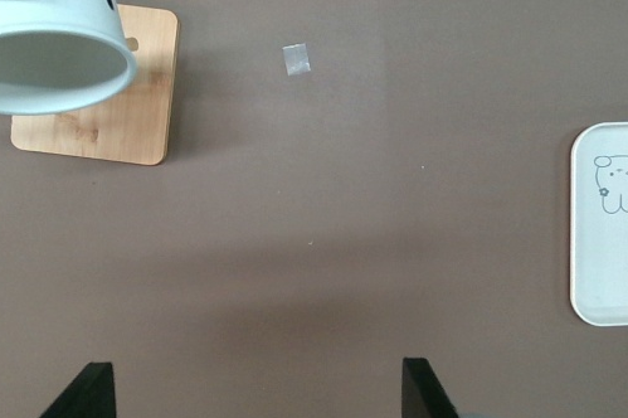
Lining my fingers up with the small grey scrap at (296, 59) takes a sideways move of 0.6 inches to the right.
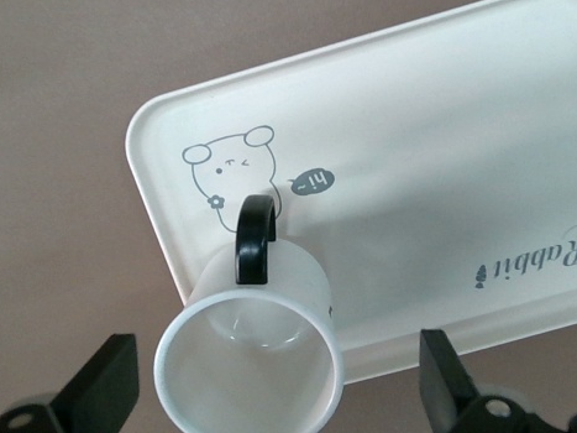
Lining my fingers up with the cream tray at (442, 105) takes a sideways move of 3.6 inches to the right.
